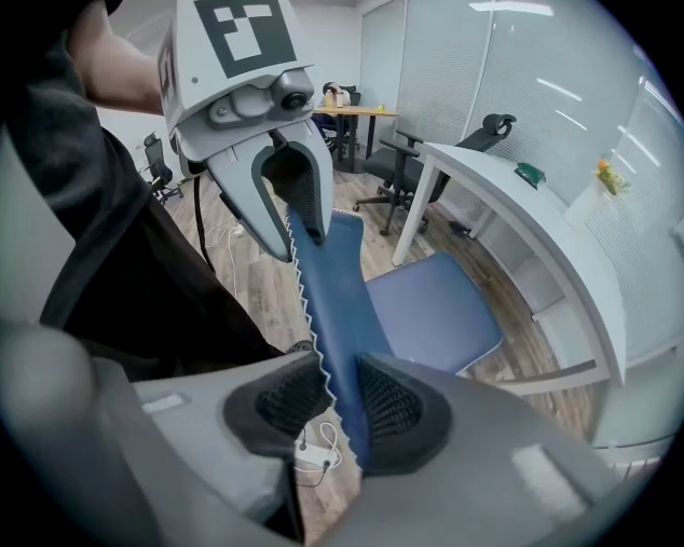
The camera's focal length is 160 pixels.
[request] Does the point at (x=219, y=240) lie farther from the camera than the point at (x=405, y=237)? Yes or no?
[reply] yes
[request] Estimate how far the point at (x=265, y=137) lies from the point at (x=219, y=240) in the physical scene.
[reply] 61.2 inches
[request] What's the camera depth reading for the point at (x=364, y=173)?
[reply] 73.7 inches
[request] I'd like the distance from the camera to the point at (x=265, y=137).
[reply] 3.6 inches
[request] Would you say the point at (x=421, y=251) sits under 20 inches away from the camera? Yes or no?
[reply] no
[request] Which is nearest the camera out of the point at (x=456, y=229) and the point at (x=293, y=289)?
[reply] the point at (x=293, y=289)
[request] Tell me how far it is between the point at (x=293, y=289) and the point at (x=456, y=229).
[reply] 60.0 inches
